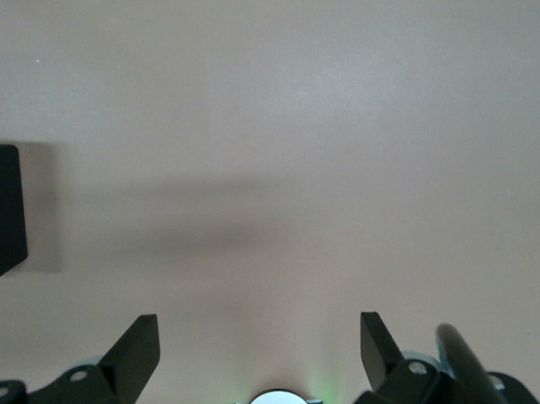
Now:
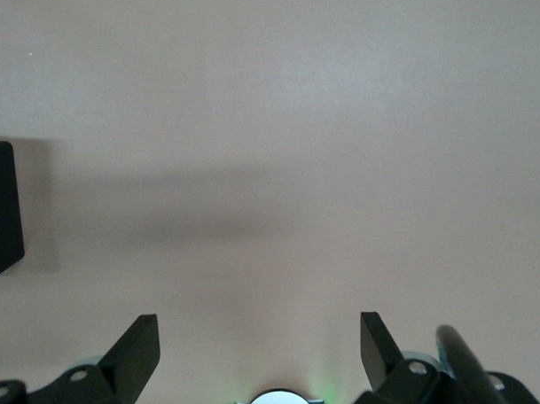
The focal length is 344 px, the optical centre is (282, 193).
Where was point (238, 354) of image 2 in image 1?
[237, 355]
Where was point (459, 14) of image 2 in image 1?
[448, 21]
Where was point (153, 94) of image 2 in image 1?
[155, 98]
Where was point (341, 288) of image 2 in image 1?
[338, 287]
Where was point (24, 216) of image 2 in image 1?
[28, 218]
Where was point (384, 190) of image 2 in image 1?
[379, 191]
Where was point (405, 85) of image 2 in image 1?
[398, 89]
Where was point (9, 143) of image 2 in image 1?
[15, 147]
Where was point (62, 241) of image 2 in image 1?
[65, 242]
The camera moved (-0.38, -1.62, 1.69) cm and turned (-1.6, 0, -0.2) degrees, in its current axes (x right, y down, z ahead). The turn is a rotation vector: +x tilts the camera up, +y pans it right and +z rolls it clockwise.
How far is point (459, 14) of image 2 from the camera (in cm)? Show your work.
Same point in image 1: (448, 21)
Lens distortion: small
Corrected for the turn = (448, 21) rotated by (1.6, 0, 0.2) degrees = (451, 9)
Shift in x = 451 − 459 = -8 px, too small to triangulate
Depth ≈ 55.1 cm
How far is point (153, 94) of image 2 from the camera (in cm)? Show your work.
Same point in image 1: (155, 98)
Lens distortion: small
Corrected for the turn = (155, 98) rotated by (1.6, 0, 0.2) degrees = (154, 87)
Shift in y = 87 − 94 = -7 px, too small to triangulate
Depth ≈ 58.4 cm
